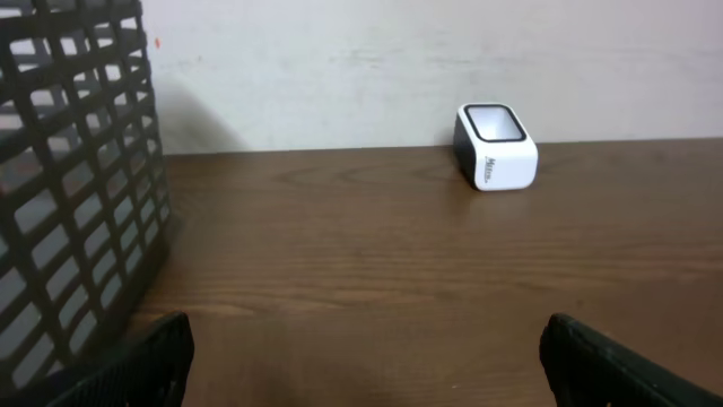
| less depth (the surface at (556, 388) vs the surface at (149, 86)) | the surface at (556, 388) |
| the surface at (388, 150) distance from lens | 61.4 centimetres |
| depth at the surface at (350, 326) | 30.8 centimetres |
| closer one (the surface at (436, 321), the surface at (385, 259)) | the surface at (436, 321) |
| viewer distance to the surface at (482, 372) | 27.3 centimetres |
